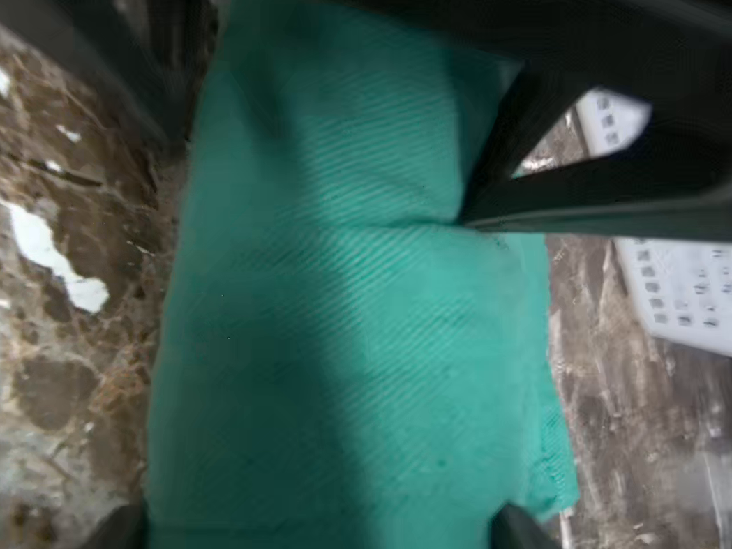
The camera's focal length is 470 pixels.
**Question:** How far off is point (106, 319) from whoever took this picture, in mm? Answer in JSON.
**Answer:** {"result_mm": 112}

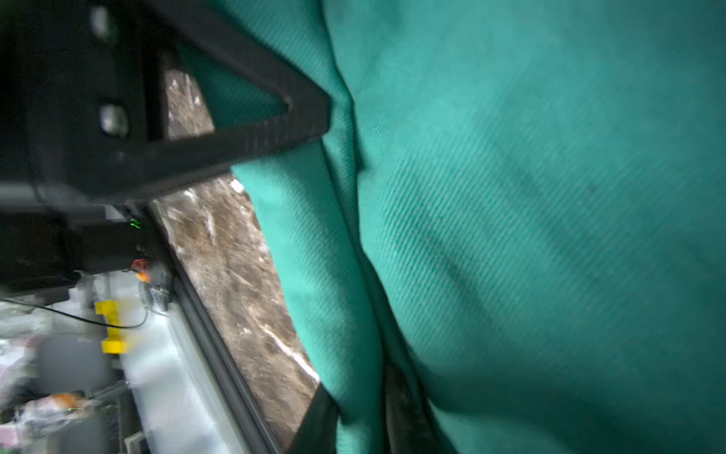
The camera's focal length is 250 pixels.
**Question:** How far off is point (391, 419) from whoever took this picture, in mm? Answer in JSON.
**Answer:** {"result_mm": 69}

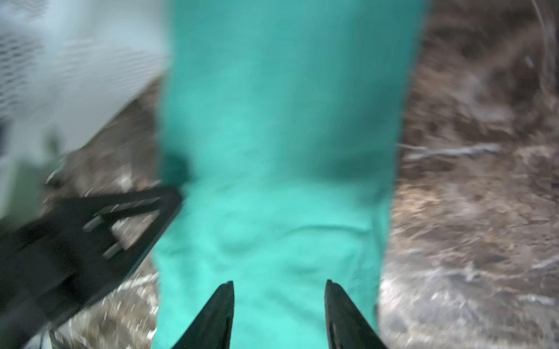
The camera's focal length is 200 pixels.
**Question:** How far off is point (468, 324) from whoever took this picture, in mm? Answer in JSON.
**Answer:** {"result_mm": 133}

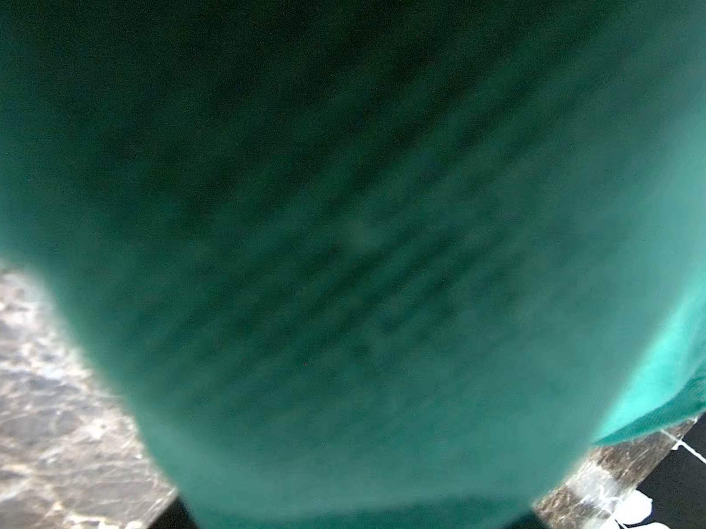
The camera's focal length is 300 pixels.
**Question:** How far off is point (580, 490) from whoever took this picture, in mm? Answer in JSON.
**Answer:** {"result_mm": 342}

